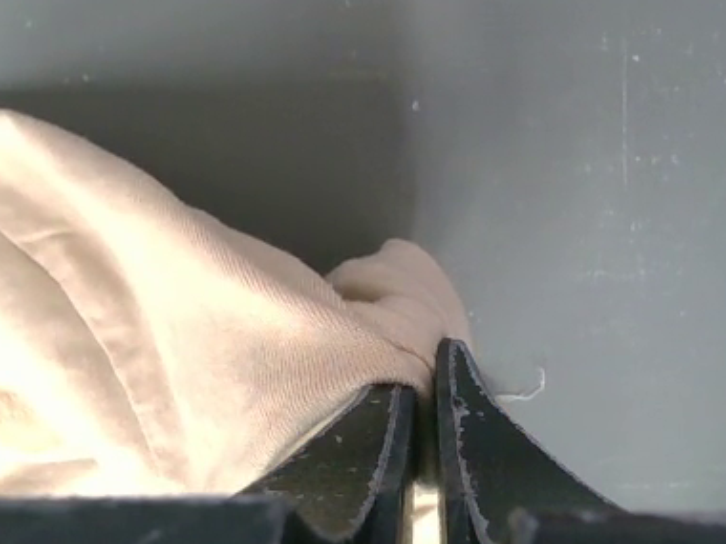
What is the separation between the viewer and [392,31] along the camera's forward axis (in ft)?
0.71

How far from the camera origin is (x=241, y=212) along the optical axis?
246 millimetres

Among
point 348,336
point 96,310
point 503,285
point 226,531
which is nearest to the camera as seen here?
point 226,531

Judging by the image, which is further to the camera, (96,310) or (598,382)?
(598,382)

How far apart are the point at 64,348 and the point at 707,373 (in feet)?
0.66

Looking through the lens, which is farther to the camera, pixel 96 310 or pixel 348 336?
pixel 96 310

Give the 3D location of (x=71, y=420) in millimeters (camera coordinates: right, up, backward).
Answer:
(-81, -42, -220)

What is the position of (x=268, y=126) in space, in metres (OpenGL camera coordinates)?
(-0.028, 0.045, -0.234)

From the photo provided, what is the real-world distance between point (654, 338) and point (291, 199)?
12.8 cm

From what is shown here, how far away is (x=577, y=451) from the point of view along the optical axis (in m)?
0.26

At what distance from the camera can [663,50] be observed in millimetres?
207

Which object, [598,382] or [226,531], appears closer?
[226,531]

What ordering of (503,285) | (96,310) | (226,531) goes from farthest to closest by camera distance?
(503,285)
(96,310)
(226,531)

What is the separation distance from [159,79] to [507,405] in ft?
0.51

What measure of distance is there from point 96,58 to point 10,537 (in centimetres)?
22.2

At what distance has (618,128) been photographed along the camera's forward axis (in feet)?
0.71

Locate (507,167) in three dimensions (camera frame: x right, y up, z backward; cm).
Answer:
(4.5, 3.2, -22.8)

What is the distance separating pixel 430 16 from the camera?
0.21 m

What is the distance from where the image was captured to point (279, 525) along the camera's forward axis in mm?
34

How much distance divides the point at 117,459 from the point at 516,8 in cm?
17.1

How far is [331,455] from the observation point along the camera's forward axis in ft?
0.29

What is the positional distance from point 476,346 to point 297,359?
0.10 metres

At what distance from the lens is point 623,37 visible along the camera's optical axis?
0.21m
